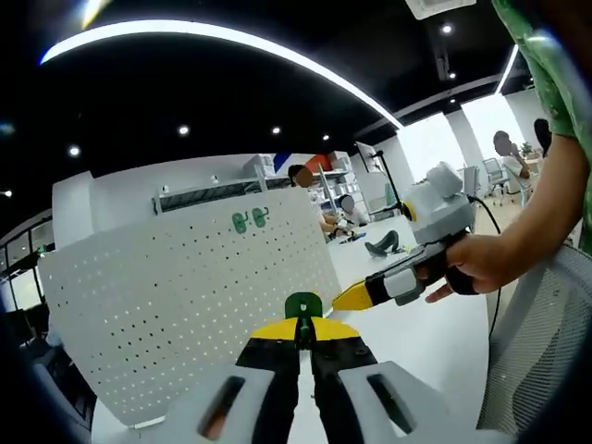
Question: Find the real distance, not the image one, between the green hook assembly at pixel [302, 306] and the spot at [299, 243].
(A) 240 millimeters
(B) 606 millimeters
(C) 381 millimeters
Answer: C

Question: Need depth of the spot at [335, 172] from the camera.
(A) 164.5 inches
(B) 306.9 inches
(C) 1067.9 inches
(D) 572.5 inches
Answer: A

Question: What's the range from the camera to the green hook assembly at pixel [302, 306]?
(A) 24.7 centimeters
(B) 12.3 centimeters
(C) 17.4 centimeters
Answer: B

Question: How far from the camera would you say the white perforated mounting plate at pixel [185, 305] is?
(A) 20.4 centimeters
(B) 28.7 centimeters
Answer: B

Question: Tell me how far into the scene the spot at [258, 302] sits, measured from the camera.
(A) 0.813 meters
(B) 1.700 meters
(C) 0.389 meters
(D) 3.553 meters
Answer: C

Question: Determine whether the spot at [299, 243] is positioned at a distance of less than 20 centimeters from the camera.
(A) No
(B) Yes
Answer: A

